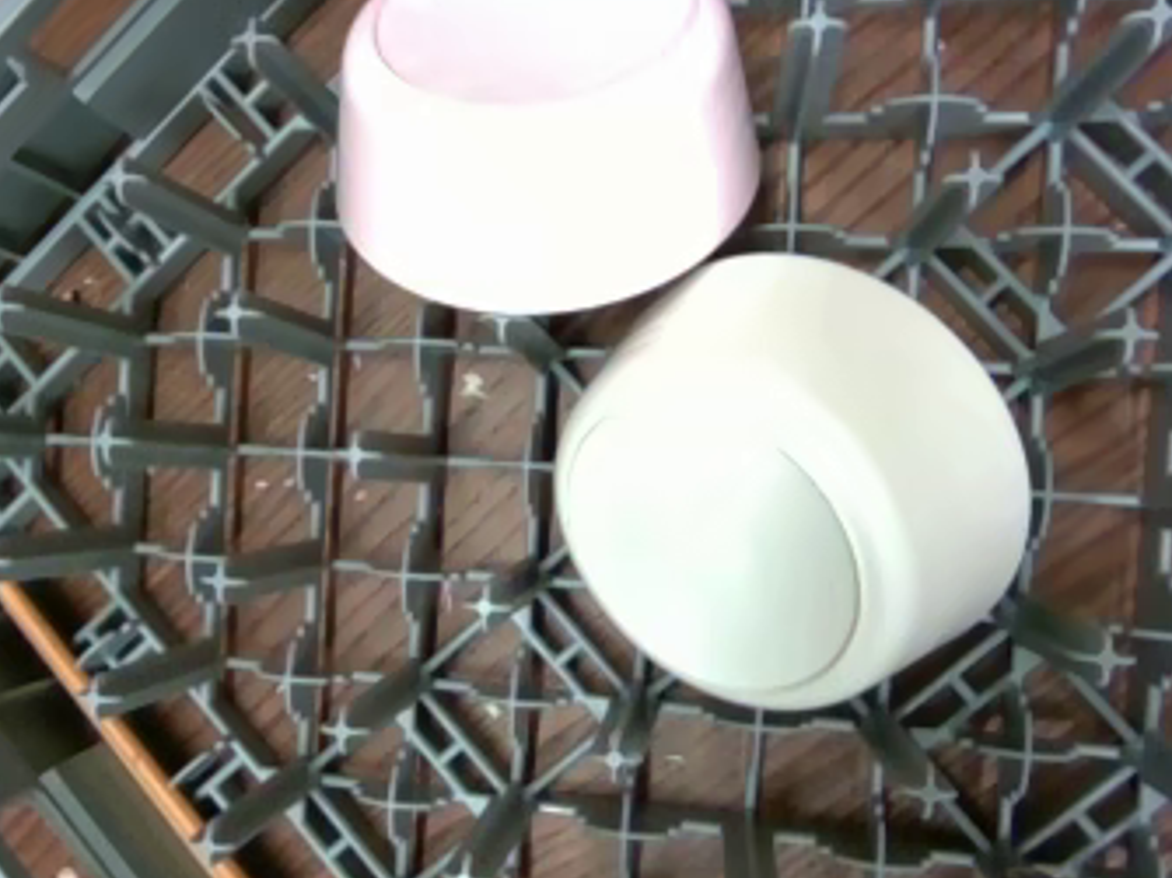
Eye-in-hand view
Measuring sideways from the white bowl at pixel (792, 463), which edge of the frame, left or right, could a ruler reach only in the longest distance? Left
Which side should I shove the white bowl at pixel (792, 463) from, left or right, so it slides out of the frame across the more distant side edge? Right
